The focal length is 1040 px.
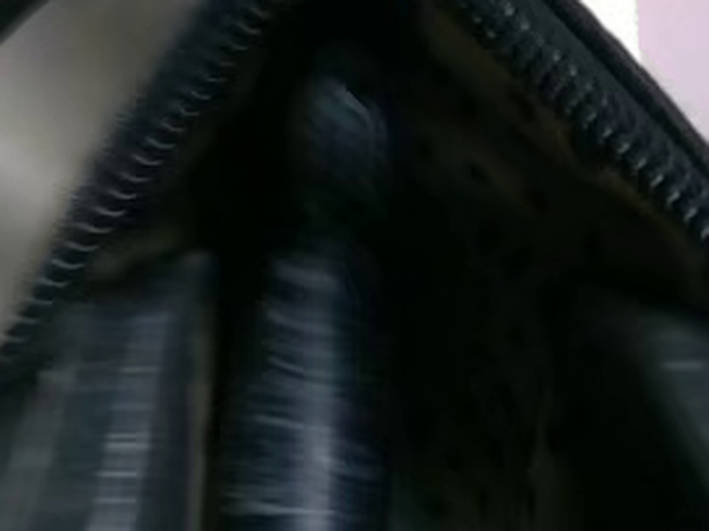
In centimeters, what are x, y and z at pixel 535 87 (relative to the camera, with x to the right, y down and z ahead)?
(1.4, -1.4, 8.0)

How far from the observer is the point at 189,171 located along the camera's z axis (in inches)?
3.35

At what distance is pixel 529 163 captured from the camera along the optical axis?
0.275 ft

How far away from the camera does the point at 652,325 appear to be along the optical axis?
75 mm

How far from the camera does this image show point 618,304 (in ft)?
0.258

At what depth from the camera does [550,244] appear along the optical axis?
0.279ft

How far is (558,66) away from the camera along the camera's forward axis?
78mm

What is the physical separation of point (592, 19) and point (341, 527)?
0.045 metres

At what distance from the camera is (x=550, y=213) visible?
8.4 cm

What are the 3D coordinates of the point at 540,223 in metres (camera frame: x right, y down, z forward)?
(0.015, -0.004, 0.085)

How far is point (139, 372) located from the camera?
0.068 metres

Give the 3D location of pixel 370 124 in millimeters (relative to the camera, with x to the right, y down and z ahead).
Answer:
(1, -13, 91)

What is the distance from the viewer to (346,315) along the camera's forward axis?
83 mm
